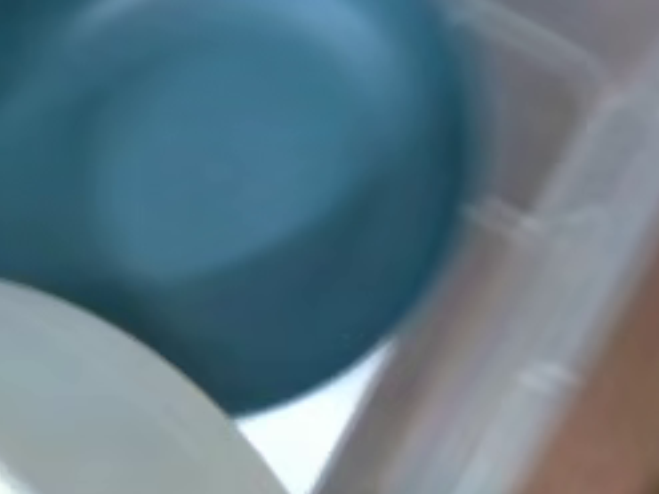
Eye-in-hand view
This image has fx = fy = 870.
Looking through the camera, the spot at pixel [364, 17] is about thirty-five centimetres away.
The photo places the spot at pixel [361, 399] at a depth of thirty-five centimetres.
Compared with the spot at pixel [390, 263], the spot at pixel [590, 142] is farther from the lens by six centimetres.
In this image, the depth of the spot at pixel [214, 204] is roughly thirty-five centimetres.
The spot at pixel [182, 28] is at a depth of thirty-six centimetres.
